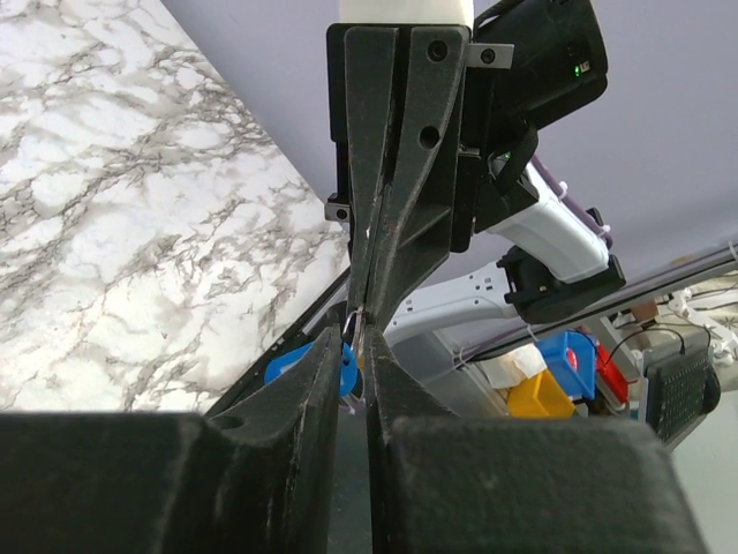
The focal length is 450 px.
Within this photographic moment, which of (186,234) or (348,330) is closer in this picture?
(348,330)

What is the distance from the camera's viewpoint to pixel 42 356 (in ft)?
1.581

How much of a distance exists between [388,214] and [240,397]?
1.675ft

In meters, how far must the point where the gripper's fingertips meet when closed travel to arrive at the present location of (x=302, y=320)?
0.600

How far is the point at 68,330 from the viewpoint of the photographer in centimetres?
50.8

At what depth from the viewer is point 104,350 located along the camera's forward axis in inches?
20.65

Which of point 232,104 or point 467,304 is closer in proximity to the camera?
point 467,304

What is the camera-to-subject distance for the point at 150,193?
2.112ft

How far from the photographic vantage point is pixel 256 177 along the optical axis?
0.794 metres

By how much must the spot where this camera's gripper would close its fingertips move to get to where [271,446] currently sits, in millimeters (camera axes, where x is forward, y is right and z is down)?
(-95, -6, 1)

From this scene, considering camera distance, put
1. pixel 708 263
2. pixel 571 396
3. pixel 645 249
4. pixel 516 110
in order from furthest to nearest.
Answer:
pixel 571 396 > pixel 645 249 > pixel 708 263 > pixel 516 110

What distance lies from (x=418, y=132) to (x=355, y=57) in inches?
1.61

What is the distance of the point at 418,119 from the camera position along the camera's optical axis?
0.179 metres

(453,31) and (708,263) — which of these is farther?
(708,263)

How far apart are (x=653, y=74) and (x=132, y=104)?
750mm

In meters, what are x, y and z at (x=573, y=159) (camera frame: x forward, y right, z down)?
(0.700, 0.314, -0.191)

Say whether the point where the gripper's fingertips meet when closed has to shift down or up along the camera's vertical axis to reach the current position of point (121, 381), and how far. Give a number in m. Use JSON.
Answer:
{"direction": "down", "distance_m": 0.097}

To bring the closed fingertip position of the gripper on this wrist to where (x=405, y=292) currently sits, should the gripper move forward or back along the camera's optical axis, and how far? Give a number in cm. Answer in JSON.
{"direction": "forward", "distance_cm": 4.5}

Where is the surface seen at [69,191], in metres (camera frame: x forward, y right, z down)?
(0.570, -0.386, -0.117)

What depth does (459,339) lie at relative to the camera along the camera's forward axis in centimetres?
95.9

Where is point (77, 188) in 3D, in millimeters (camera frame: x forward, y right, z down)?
(578, -380, -121)

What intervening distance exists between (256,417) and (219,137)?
785mm

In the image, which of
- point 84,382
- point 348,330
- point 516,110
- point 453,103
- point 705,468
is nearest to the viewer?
point 348,330

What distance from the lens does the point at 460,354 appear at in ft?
3.156

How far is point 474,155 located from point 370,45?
0.065 meters

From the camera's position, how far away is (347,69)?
0.185 meters

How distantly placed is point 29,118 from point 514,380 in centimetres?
95.6
